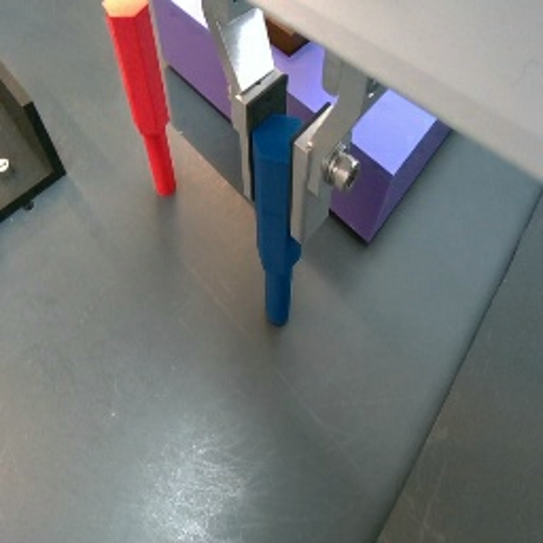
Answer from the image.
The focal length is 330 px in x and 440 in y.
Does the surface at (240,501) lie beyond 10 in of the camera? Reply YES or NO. NO
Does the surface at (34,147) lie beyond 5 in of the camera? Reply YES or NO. YES
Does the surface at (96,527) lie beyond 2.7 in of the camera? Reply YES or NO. YES
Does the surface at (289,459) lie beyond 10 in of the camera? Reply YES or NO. NO
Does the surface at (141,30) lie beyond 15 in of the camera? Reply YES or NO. NO
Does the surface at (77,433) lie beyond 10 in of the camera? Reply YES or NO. NO
